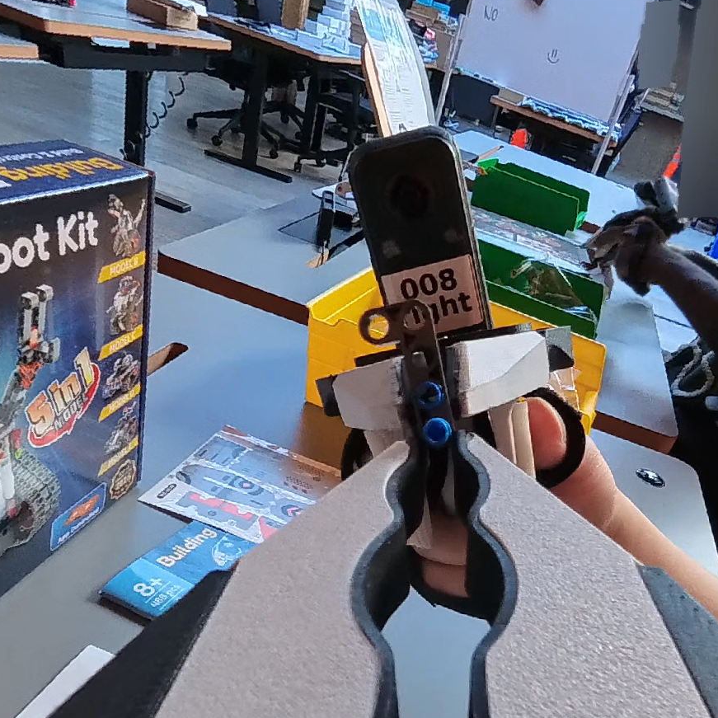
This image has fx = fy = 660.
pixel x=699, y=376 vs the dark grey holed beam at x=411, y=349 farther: Pixel x=699, y=376
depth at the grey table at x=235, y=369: 72.0 centimetres
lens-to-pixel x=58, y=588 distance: 41.2 centimetres
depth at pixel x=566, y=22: 370.1 centimetres
